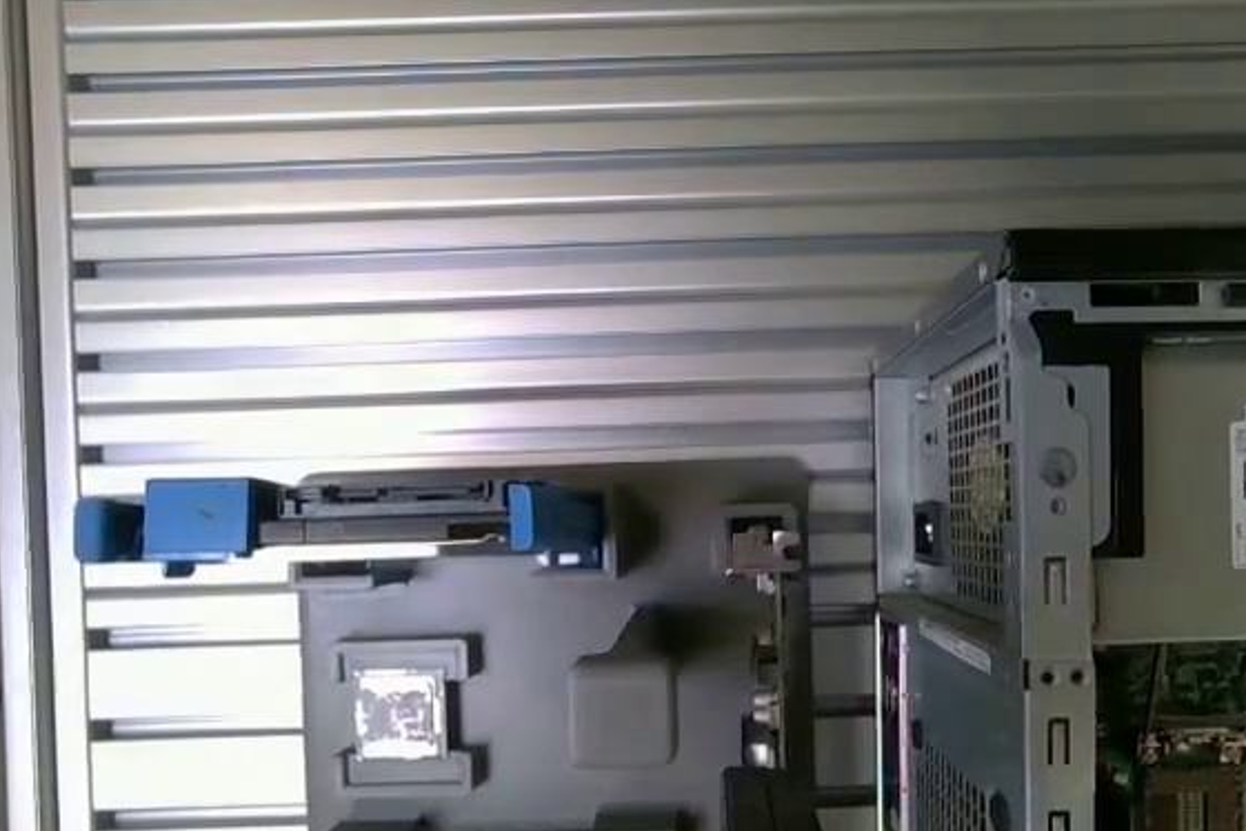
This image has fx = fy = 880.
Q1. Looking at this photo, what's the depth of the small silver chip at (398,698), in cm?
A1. 36 cm

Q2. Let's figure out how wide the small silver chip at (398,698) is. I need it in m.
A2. 0.04 m

